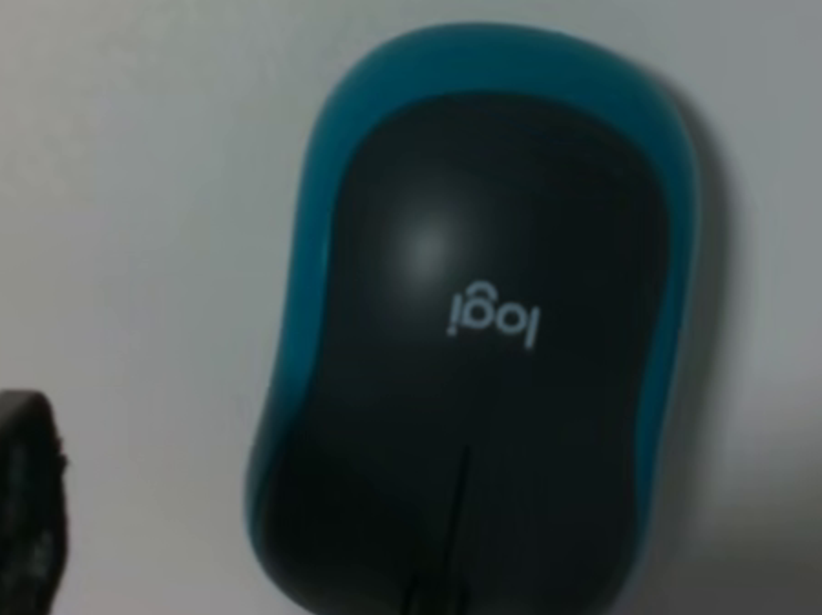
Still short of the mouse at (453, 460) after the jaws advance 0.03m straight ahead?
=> no
